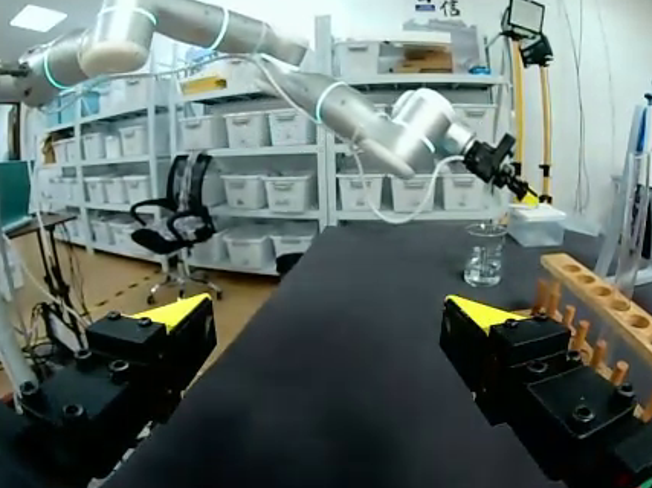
Please tell me whether point column 590, row 165 or point column 397, row 383 is farther from the camera.
Point column 590, row 165.

Estimate how far from the lens point column 588, row 186 is.
1.98 meters.

Depth reading at point column 167, row 99?
2.20 meters.

Check whether the distance from the camera to point column 562, row 145 exceeds 1 meter. Yes or no?
Yes.

What's the depth of point column 384, row 343 in this frame?
0.34 meters.

How far from the camera would you say point column 228, row 128 is?
2.00 meters.

